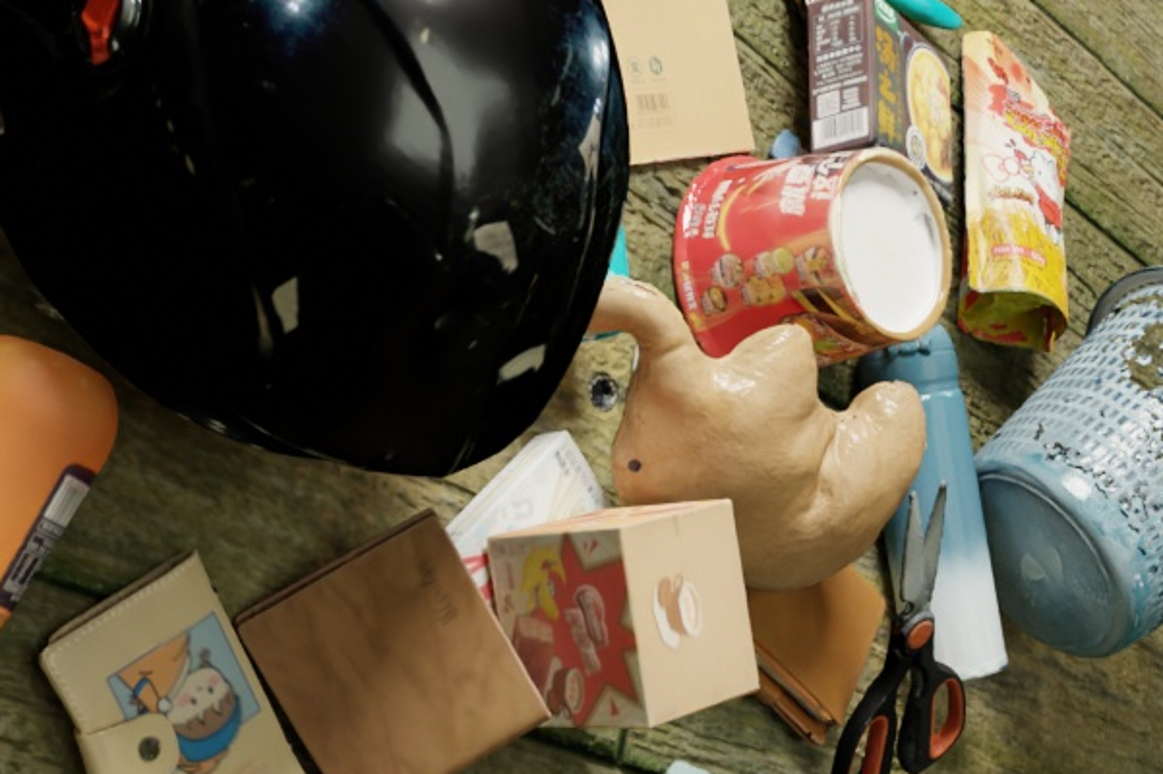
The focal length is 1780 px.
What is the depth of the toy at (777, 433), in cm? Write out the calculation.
Edge pixels: (588, 326), (905, 494)
True size across the view: about 18.4 cm
Size in pixels = sqrt((905 - 588)^2 + (494 - 326)^2) = 359 px
Distance from the camera = focal length * true size / size in pixels = 1780 * 18.4 / 359 = 91.2 cm
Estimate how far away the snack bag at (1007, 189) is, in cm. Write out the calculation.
Edge pixels: (996, 36), (992, 343)
True size across the view: about 21.2 cm
Size in pixels = sqrt((996 - 992)^2 + (343 - 36)^2) = 307 px
Distance from the camera = focal length * true size / size in pixels = 1780 * 21.2 / 307 = 122.9 cm
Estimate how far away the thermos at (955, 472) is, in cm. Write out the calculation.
Edge pixels: (904, 342), (960, 678)
True size across the view: about 21.1 cm
Size in pixels = sqrt((960 - 904)^2 + (678 - 342)^2) = 341 px
Distance from the camera = focal length * true size / size in pixels = 1780 * 21.1 / 341 = 110.1 cm
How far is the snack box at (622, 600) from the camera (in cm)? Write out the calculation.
Edge pixels: (495, 617), (744, 577)
True size across the view: about 11.9 cm
Size in pixels = sqrt((744 - 495)^2 + (617 - 577)^2) = 252 px
Distance from the camera = focal length * true size / size in pixels = 1780 * 11.9 / 252 = 84.1 cm
